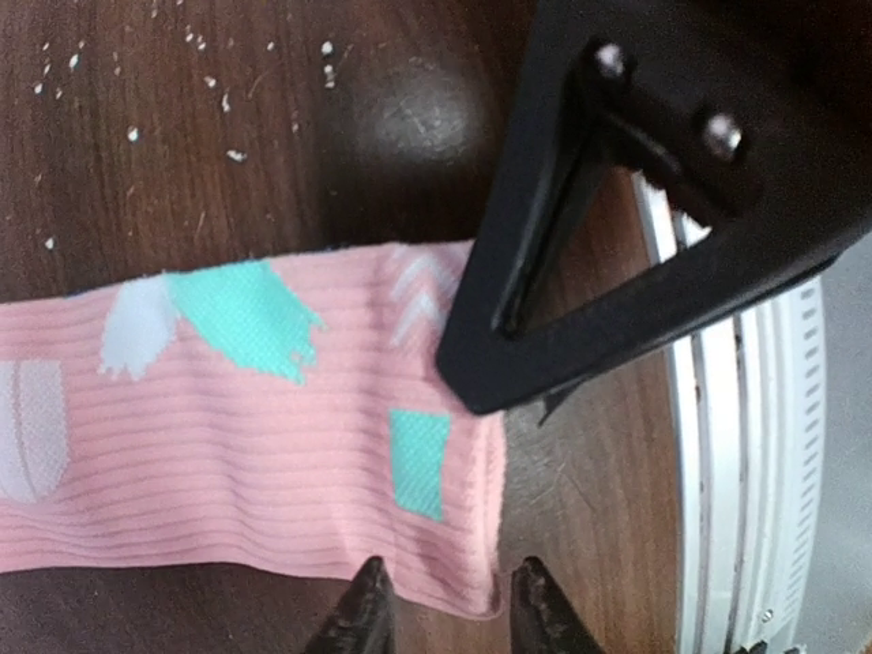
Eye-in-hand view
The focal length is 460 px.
In the end effector's own frame, reaching the pink sock takes a move of 4.7 centimetres left, 2.9 centimetres up and 2.2 centimetres forward.
